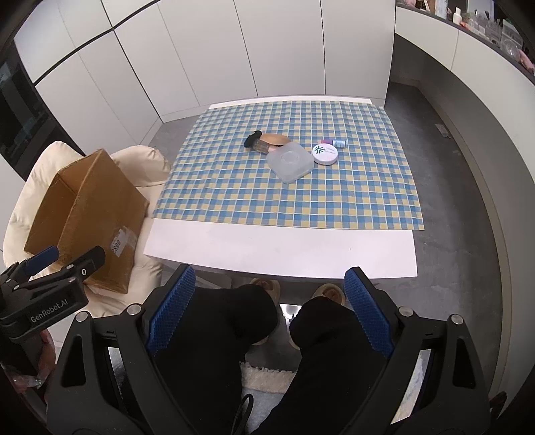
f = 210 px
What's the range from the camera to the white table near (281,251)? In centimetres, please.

34.3

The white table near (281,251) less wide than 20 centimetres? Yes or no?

yes

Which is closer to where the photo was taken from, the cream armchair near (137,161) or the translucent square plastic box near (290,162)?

translucent square plastic box

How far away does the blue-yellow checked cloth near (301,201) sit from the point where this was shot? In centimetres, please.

38.5

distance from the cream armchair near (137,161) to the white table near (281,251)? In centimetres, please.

46.2

